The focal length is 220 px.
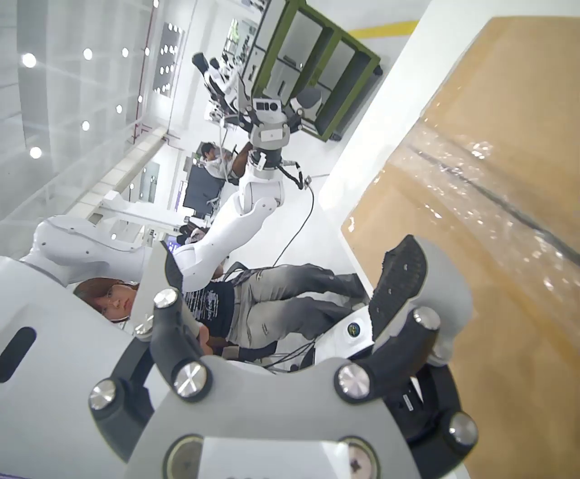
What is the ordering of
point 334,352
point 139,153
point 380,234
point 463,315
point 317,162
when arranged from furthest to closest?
1. point 139,153
2. point 317,162
3. point 334,352
4. point 380,234
5. point 463,315

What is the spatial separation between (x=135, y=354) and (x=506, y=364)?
18.1cm

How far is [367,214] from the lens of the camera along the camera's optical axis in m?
0.238

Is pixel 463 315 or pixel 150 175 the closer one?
pixel 463 315

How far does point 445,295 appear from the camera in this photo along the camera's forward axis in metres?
0.070

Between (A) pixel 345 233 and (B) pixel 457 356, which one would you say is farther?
(A) pixel 345 233

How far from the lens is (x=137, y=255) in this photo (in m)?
0.496

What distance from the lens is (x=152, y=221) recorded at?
5064 mm

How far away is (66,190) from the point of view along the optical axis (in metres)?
4.278

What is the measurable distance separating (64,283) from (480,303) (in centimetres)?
58.4

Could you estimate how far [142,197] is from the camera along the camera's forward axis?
18.356ft

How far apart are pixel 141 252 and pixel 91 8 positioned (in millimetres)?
5871

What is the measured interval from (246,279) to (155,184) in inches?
226.70

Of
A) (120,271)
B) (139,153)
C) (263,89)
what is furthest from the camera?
(139,153)

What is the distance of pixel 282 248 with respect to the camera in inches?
87.51

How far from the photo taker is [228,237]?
0.521m

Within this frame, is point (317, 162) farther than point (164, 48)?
No

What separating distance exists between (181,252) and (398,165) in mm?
537

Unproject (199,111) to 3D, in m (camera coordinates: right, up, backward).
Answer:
(-2.234, 3.111, -5.591)

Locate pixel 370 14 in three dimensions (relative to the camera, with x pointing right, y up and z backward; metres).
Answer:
(0.780, 1.927, -1.789)

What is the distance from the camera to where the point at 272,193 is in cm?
47.4

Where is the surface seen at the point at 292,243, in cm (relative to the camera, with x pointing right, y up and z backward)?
(7.7, -13.3, -208.8)

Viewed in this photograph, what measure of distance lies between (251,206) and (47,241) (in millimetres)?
382
